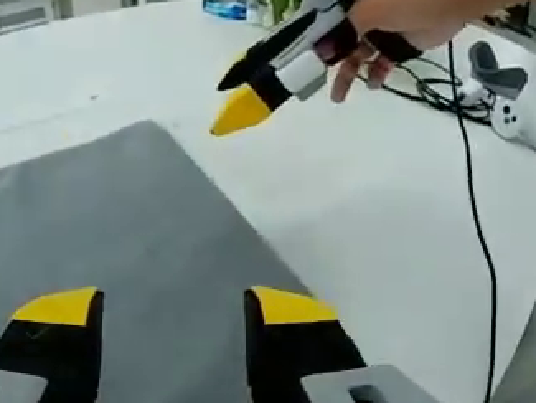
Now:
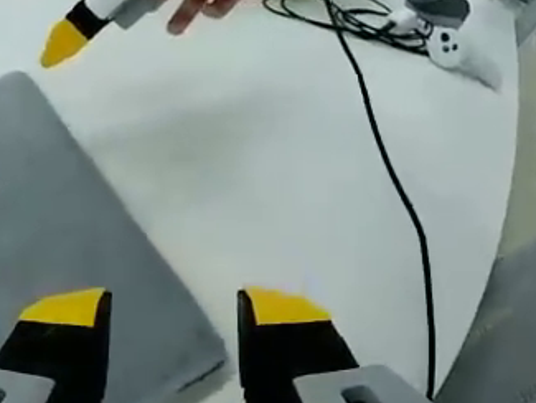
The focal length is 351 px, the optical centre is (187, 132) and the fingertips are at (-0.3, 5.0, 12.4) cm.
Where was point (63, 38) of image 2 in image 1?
[242, 107]
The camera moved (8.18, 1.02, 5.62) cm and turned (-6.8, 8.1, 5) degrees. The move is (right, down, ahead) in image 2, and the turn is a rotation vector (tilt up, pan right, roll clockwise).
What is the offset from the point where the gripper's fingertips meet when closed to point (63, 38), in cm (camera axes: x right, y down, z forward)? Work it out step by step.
Same point in image 1: (242, 107)
Lens distortion: too large to triangulate
Depth by eye ≈ 23.4 cm
Right of the camera ≈ -8.9 cm
Down from the camera ≈ -6.7 cm
Offset = (right, down, depth) − fingertips = (-8.9, -6.7, 23.4) − (-0.3, 5.0, 12.4) = (-8.6, -11.7, 11.0) cm
Would closing now pinch that exact spot? no
